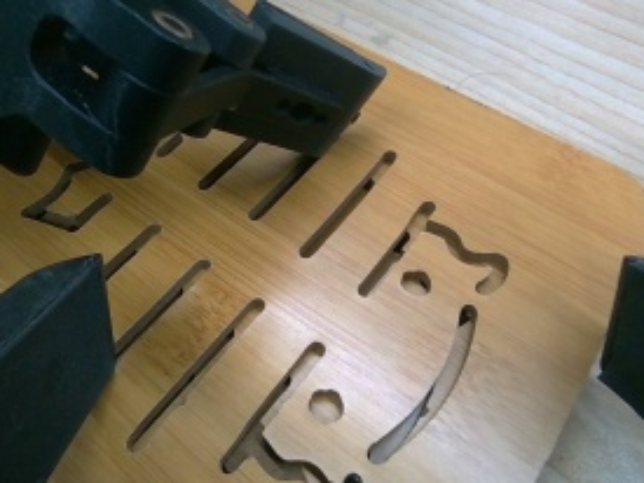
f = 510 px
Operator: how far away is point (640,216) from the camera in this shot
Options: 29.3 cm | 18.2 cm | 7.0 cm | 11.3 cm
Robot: 11.3 cm
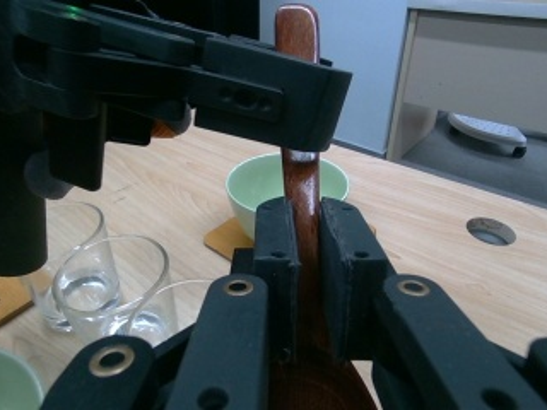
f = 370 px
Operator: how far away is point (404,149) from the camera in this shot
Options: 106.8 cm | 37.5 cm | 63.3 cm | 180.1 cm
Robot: 180.1 cm
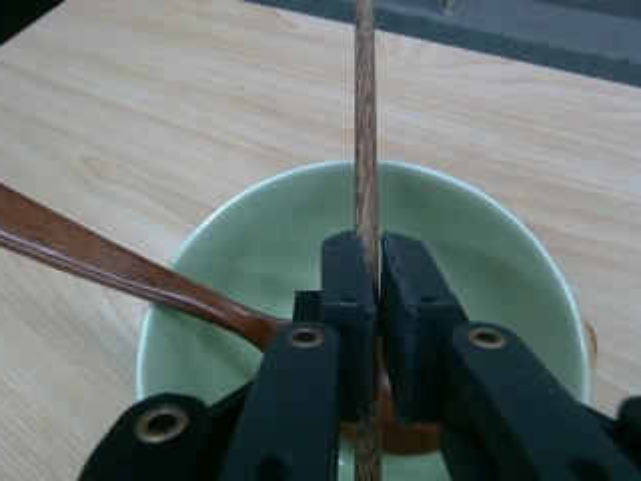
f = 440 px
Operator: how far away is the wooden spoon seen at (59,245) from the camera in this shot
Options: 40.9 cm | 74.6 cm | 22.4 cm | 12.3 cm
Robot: 12.3 cm
